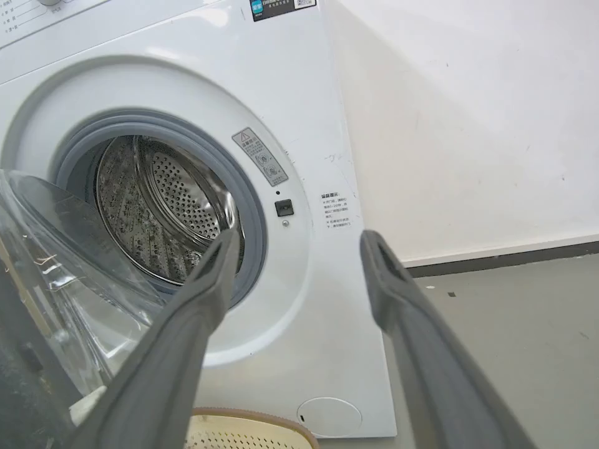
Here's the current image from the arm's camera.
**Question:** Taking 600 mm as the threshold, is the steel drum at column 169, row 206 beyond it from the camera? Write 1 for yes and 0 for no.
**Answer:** 1

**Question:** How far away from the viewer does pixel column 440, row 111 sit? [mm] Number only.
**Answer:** 753

